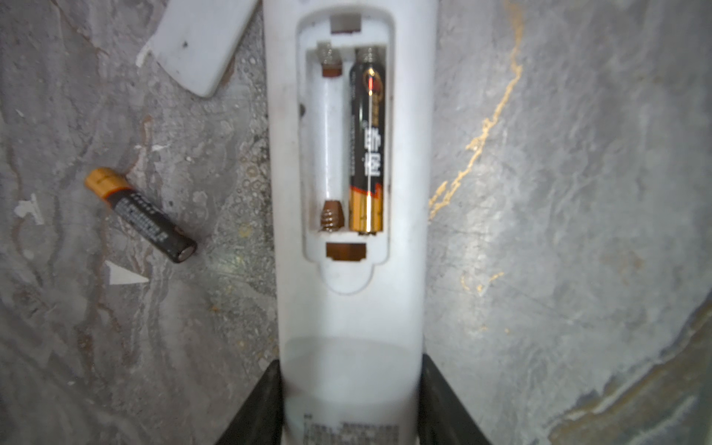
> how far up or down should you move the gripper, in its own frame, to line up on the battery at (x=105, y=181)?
6.0 centimeters up
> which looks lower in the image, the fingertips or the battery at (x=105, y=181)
The fingertips
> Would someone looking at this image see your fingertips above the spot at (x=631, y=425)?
Yep
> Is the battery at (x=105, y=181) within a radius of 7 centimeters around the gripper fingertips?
Nope
